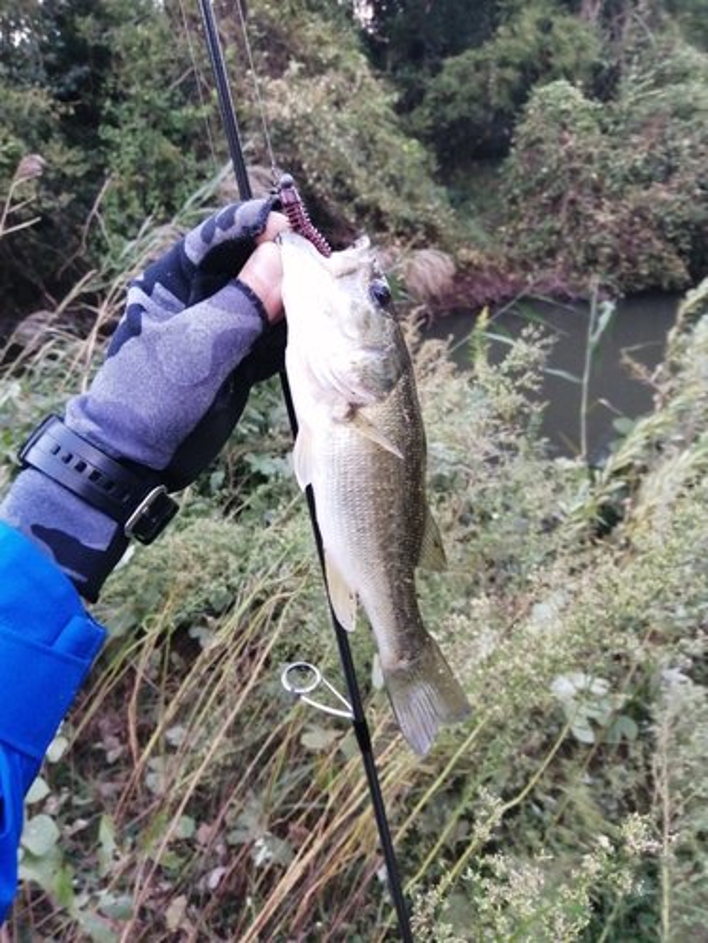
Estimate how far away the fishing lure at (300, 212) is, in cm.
37.9
